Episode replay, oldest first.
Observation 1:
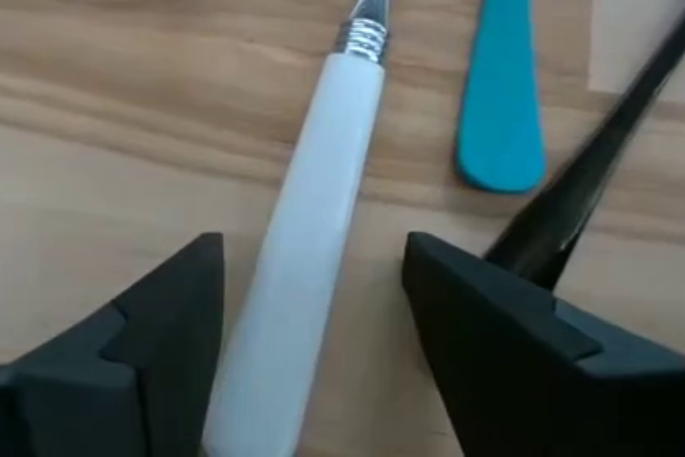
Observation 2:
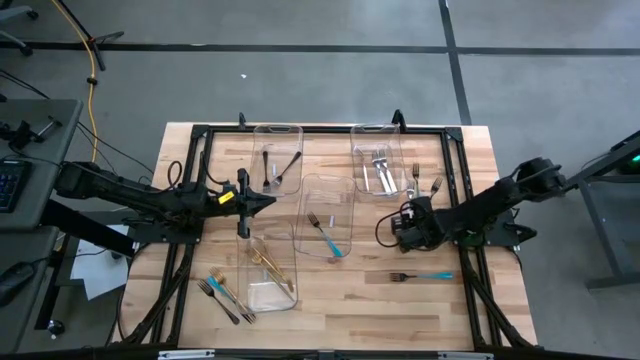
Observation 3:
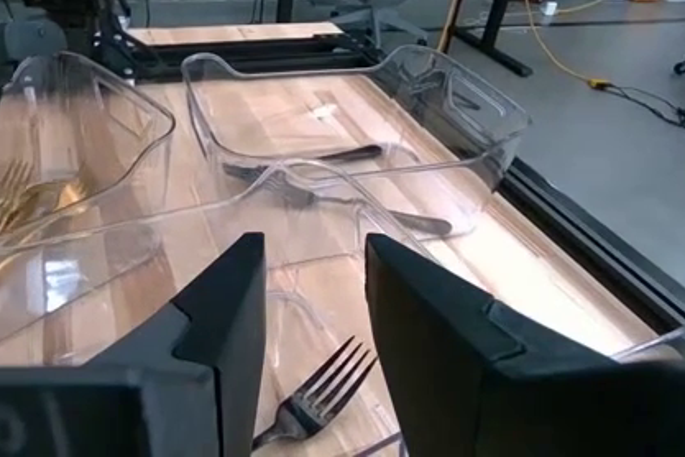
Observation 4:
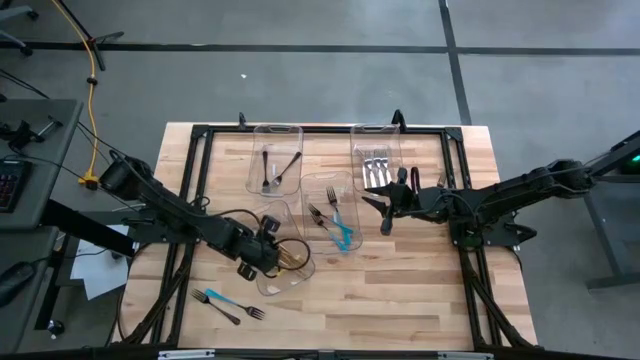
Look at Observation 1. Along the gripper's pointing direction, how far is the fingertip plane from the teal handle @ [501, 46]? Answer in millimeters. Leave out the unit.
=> 24
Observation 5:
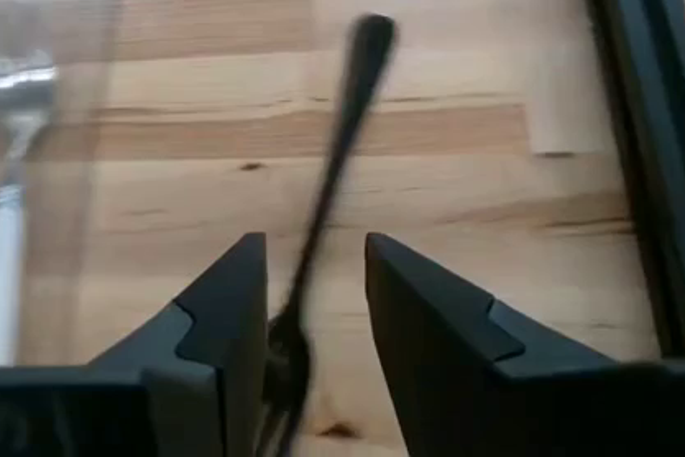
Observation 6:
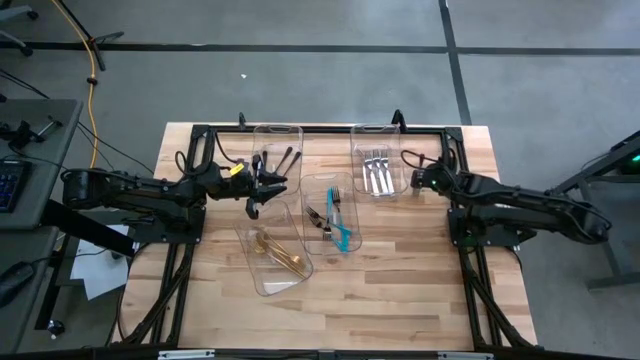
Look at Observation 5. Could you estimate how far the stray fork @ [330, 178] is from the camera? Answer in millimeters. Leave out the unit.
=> 183
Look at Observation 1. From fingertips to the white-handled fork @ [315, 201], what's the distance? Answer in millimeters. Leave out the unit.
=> 11
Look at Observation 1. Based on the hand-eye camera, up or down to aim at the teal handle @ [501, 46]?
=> up
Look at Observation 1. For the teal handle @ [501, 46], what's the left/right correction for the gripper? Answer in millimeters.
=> right: 41
